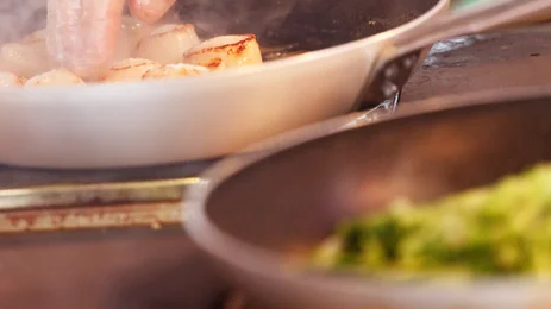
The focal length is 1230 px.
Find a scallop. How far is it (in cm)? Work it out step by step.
Position in the image: (225, 52)
Edges: (185, 56), (260, 49)
Span in the image = √((260 − 185)² + (56 − 49)²) = 75 px
Physical span ≈ 3.7 cm
Distance from the camera = focal length × physical span ÷ span in the image = 1230 × 3.7 ÷ 75 = 60.7 cm
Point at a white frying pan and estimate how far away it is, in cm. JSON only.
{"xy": [175, 107], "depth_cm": 50.0}
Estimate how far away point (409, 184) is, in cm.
46.0
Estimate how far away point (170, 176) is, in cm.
52.2
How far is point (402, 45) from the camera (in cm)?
52.5
